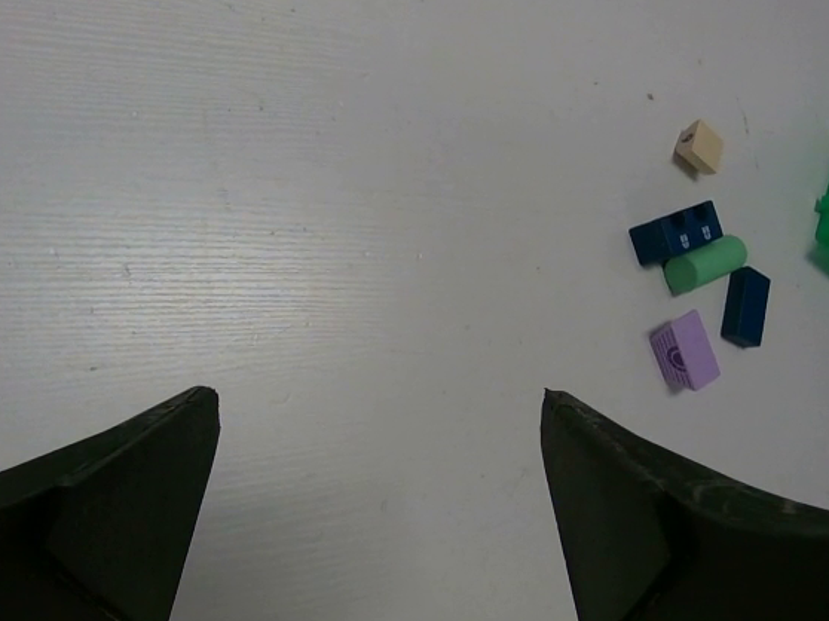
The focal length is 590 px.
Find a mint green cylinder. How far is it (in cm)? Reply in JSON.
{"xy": [691, 271], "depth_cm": 42.3}
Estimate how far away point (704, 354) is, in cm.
42.1
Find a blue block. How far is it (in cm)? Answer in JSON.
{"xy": [678, 233], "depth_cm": 41.4}
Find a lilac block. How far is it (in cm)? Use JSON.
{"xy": [681, 342], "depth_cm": 41.3}
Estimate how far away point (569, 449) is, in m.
0.123
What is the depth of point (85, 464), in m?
0.092
